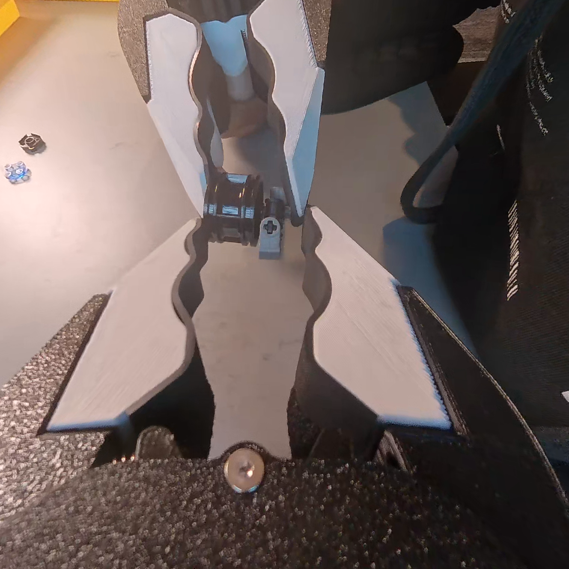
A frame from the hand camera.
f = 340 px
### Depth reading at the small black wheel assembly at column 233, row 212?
~0.133 metres

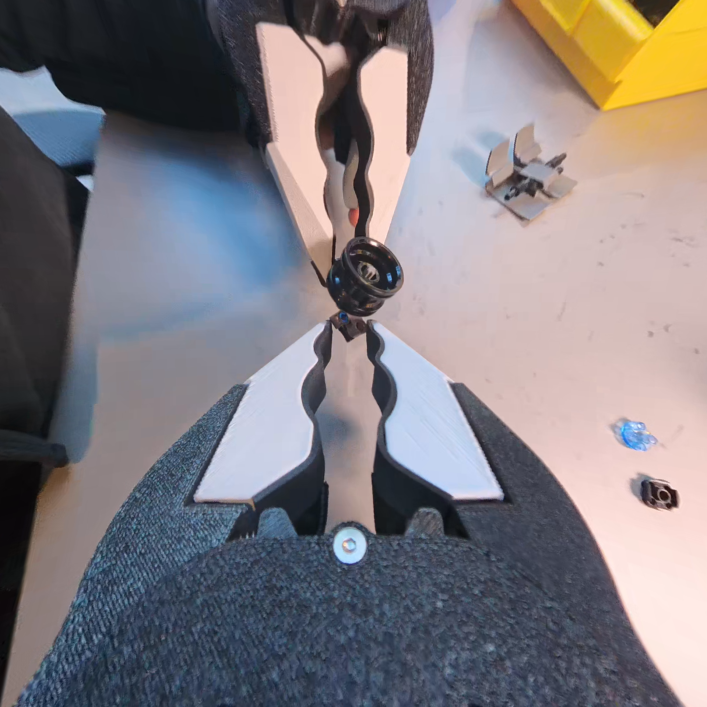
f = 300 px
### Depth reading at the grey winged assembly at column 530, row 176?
~0.210 metres

